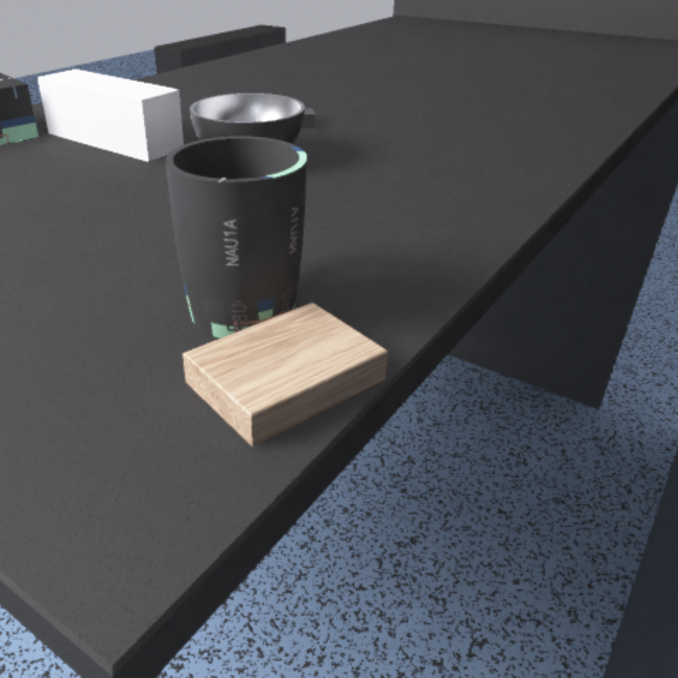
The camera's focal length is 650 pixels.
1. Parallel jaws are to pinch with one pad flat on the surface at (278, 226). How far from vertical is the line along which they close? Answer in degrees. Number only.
88
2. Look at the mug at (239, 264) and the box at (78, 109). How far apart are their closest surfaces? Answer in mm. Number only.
271
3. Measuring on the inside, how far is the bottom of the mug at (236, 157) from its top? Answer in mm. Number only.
102
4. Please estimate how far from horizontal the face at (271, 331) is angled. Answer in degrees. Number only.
0
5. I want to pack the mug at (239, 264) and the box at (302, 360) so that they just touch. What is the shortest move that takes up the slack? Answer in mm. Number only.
8
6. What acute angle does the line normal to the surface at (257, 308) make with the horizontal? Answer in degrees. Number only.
6
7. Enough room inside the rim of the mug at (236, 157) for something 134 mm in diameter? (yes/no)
no
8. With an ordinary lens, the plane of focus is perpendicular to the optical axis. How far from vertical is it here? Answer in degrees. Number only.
34
